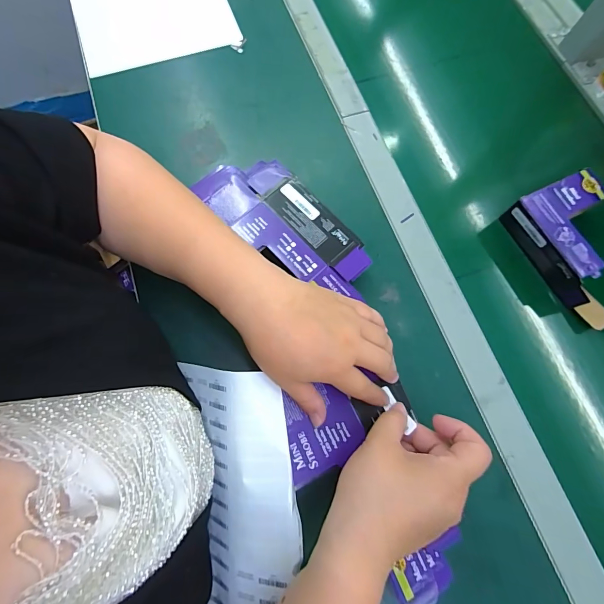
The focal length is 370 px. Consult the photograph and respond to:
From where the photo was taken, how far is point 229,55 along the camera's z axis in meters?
0.486

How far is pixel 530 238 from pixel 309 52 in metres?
0.375

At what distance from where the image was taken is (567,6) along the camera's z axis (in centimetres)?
54.9

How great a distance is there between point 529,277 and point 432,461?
0.290 m

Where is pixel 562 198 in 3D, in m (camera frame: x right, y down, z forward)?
(0.285, -0.116, 0.412)

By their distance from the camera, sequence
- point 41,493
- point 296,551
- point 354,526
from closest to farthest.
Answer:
point 41,493
point 354,526
point 296,551

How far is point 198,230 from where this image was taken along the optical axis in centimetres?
28.9

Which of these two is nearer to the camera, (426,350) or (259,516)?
(259,516)

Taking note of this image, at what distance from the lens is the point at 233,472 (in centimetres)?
30.9

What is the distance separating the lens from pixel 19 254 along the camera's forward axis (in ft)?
0.676

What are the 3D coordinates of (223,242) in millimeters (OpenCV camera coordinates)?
(-63, -49, 290)

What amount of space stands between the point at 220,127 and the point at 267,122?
0.198ft

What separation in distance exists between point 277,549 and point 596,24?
2.343 feet

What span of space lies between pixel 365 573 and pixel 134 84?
1.890 feet

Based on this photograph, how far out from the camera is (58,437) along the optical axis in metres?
0.196

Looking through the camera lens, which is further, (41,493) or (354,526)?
(354,526)

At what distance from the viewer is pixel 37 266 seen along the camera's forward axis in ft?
0.707

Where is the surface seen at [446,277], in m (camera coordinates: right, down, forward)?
(0.161, -0.030, 0.422)

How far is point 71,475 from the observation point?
0.199 meters

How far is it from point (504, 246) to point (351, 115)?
0.253 metres

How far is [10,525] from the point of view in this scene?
0.586 ft

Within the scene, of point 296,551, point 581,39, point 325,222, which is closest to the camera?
point 296,551

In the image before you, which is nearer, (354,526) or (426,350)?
(354,526)
